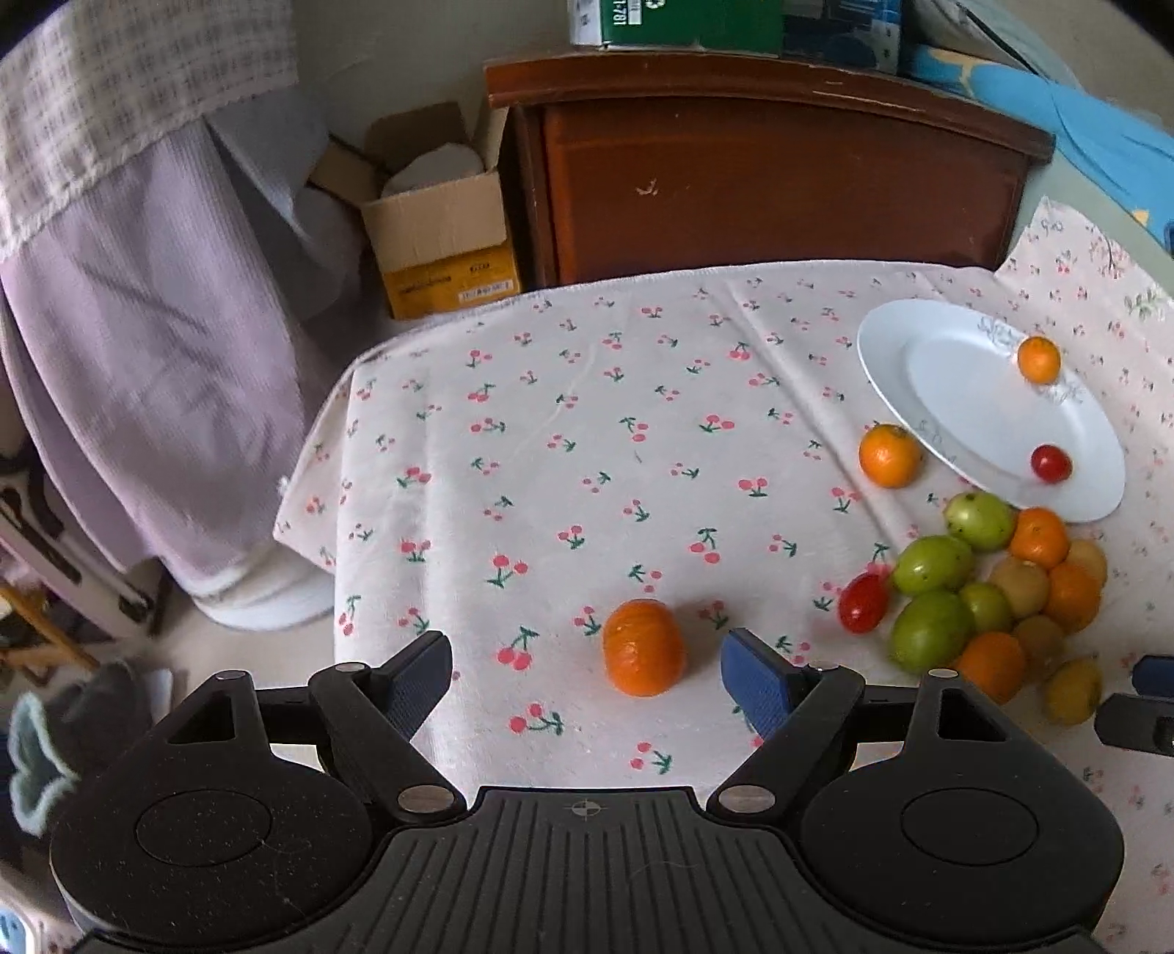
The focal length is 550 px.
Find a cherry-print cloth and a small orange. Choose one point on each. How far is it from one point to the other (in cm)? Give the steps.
Cherry-print cloth: pixel (527, 465), depth ~ 25.8 cm
Small orange: pixel (642, 637), depth ~ 16.9 cm
Offset in the image plane ~ 7.6 cm
Depth offset = 25.8 - 16.9 = 8.9 cm
Distance = sqrt(offset in the image plane**2 + depth offset**2) = sqrt(7.6**2 + 8.9**2) = 11.7 cm
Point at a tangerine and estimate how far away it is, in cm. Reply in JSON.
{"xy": [1041, 534], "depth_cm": 18.6}
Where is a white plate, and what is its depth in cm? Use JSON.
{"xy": [939, 362], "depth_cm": 29.4}
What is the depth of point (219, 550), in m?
0.432
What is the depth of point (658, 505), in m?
0.239
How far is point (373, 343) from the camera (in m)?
0.492
